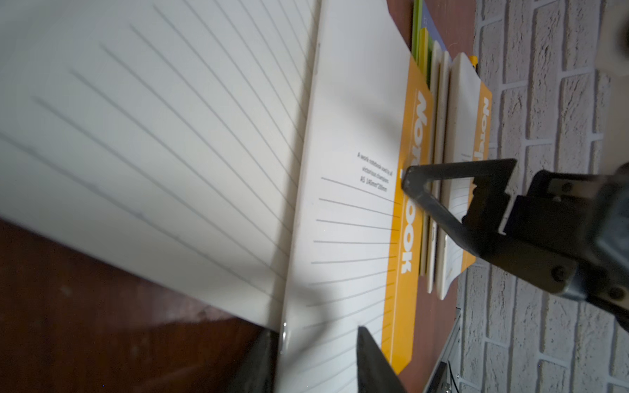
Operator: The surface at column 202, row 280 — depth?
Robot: I'd estimate 74 millimeters.
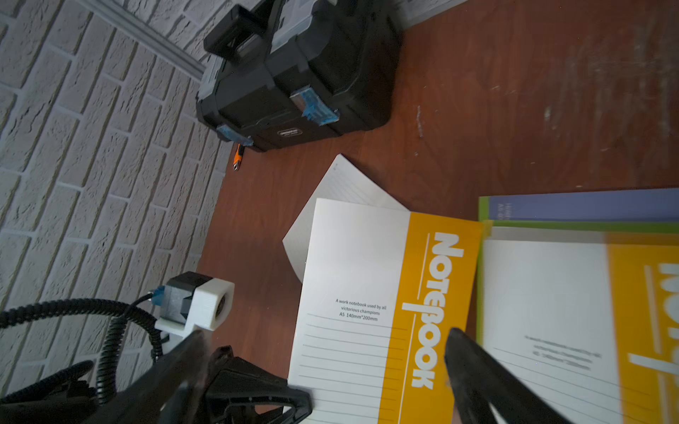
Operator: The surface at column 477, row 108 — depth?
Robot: I'd estimate 306 millimeters.
